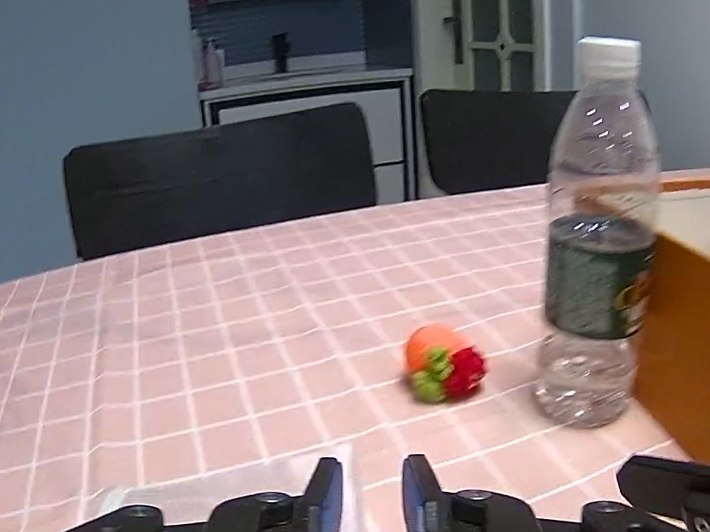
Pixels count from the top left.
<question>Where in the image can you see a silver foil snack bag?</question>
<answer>I'd need a view that shows the silver foil snack bag, and this one doesn't.</answer>
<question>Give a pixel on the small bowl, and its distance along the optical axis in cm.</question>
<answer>I can't tell, because I don't see any small bowl.</answer>
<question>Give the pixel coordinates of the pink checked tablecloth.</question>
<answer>[177, 338]</answer>
